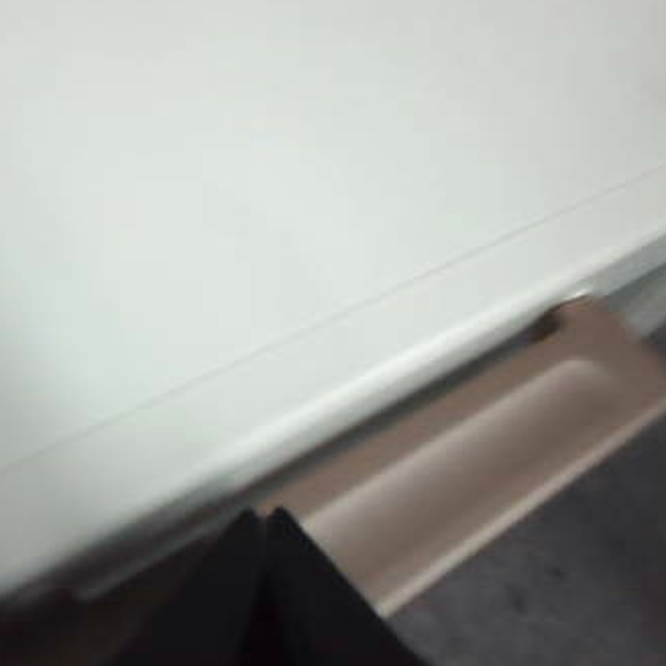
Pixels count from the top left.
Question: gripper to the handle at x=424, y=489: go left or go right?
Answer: Right, as far as I can tell.

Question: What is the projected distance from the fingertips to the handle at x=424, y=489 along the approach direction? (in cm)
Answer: That'd be 2 cm.

